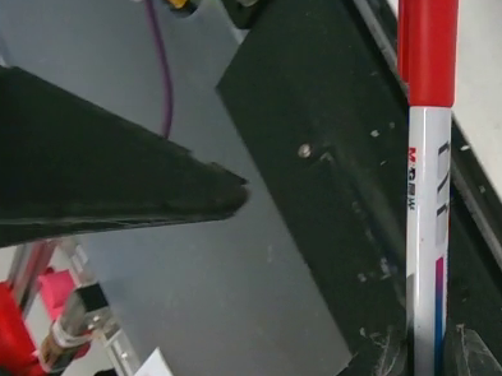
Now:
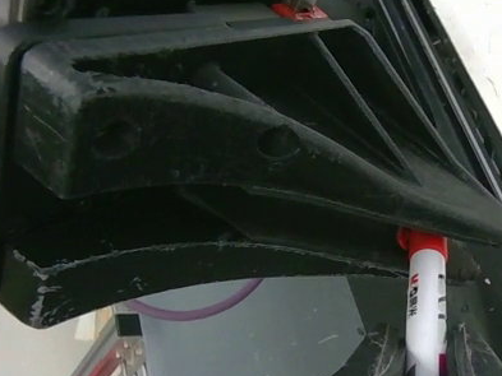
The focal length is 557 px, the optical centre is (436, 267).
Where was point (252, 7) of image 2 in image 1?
out of view
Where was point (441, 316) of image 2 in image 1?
moved
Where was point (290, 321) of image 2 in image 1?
hidden
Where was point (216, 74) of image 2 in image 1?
out of view
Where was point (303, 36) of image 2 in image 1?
out of view
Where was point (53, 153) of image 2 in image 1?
out of view
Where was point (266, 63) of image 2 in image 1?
out of view
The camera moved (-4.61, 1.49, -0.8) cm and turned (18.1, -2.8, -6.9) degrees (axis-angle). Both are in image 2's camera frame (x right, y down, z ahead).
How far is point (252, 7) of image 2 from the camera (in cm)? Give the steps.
In image 1: out of view, so can't triangulate
Depth by eye ≈ 14.1 cm
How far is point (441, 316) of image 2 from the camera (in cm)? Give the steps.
In image 1: it moved, so can't triangulate
Depth by eye ≈ 13.8 cm
